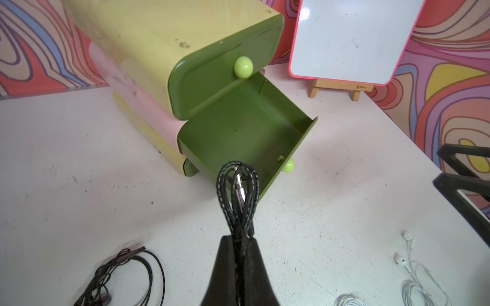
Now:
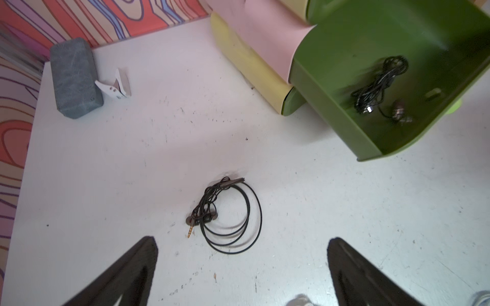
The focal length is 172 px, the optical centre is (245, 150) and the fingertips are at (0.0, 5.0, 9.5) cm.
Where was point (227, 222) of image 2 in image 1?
[125, 302]
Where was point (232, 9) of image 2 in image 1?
[127, 95]
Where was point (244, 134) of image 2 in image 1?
[149, 198]
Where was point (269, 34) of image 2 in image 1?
[157, 120]
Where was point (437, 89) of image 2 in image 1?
[281, 156]
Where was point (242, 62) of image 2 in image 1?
[145, 132]
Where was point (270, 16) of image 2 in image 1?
[155, 108]
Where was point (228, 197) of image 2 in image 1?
[126, 272]
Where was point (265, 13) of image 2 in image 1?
[152, 105]
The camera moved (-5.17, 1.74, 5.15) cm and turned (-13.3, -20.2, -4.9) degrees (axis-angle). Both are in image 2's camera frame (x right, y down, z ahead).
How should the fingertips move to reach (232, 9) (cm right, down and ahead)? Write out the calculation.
Match in image 1: (127, 95)
Lens distortion: small, but non-square pixels can throw off triangulation
Depth by eye ≈ 20.8 cm
Right of the camera ≈ -1.7 cm
Down from the camera ≈ -16.0 cm
From the fingertips = (right, down, depth) - fingertips = (-1.7, -16.0, 20.8) - (0.0, 5.0, 9.5) = (-1.7, -21.0, 11.3) cm
Between the fingers? no
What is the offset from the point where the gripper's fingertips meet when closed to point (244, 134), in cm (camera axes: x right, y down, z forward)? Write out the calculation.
Match in image 1: (149, 198)
Lens distortion: small
Without the rotation = (149, 198) rotated by (13.3, 20.2, 4.9) degrees = (218, 149)
Shift in x = 218 - 244 = -26 px
Pixels from centre = 218 - 245 = -27 px
Depth = (focal length · move right - pixels from centre · move ahead) / shift = (172 · (-5.17) - (-27) · 5.15) / (-26) = (-889.24 - (-139.05)) / (-26) = -750.19 / (-26) = 28.9 cm
Right of the camera ≈ -0.3 cm
Down from the camera ≈ -2.5 cm
From the fingertips = (right, down, depth) - fingertips = (-0.3, -2.5, 28.9) - (0.0, 5.0, 9.5) = (-0.3, -7.5, 19.4) cm
Between the fingers? no
